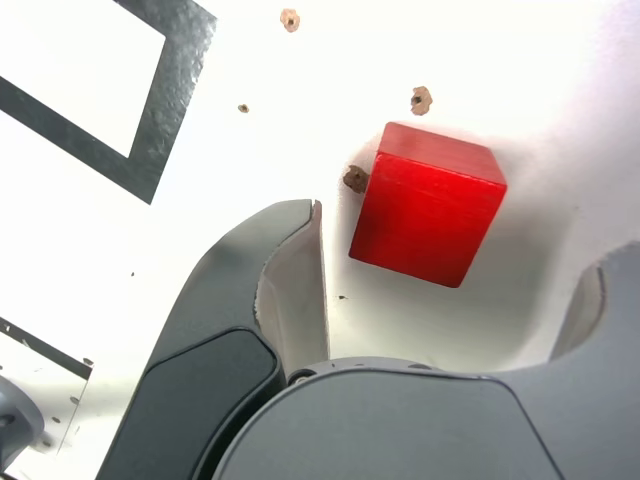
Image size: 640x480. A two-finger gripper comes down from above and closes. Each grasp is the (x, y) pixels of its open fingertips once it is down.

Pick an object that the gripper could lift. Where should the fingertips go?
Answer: [[342, 168], [503, 210]]

